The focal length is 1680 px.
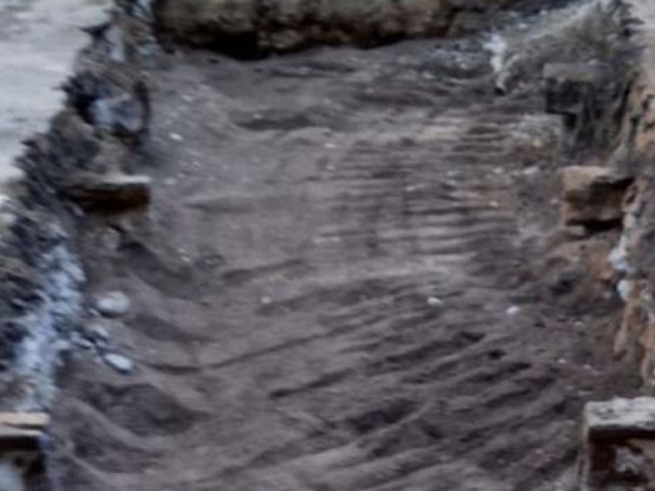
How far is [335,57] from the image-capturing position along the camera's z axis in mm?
9159

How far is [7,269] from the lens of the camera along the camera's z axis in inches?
218

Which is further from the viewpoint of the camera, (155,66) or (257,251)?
(155,66)

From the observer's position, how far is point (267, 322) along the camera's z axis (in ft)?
20.8

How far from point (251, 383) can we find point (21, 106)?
1746 mm

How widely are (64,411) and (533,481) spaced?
1.50 metres

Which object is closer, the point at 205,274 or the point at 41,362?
the point at 41,362

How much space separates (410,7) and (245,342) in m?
3.59

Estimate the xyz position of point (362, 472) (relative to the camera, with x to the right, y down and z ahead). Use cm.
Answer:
(11, 71, 525)

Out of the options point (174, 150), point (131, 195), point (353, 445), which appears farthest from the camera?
point (174, 150)

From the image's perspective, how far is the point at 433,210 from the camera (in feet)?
23.8

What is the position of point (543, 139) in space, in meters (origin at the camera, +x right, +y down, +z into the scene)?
(1.00, -0.49, 7.78)

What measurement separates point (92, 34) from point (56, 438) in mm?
3172

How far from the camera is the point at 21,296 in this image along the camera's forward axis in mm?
5512

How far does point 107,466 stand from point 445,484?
1.05 m

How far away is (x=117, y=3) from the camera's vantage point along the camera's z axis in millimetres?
8575

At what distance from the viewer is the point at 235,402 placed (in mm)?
5746

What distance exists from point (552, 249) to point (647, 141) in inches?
23.3

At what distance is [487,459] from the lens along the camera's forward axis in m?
5.30

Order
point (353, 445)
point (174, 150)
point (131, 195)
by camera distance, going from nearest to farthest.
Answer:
point (353, 445) → point (131, 195) → point (174, 150)

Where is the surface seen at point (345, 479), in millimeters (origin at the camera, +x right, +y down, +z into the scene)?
(56, 725, 5216)

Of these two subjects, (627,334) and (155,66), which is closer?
(627,334)

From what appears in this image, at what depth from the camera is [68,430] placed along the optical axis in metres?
5.33
